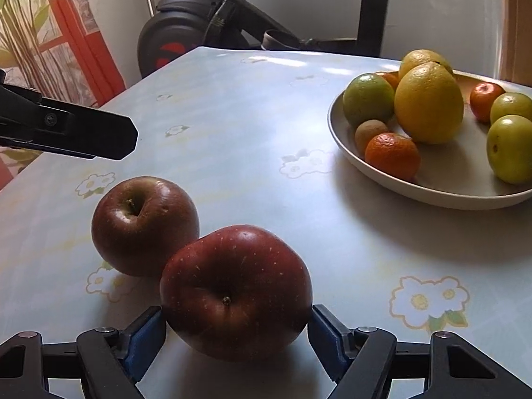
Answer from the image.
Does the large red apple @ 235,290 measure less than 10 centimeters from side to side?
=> yes
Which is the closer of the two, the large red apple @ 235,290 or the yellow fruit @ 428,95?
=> the large red apple
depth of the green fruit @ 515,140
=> 174 millimeters
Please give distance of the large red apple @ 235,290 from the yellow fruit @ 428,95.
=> 200 millimeters
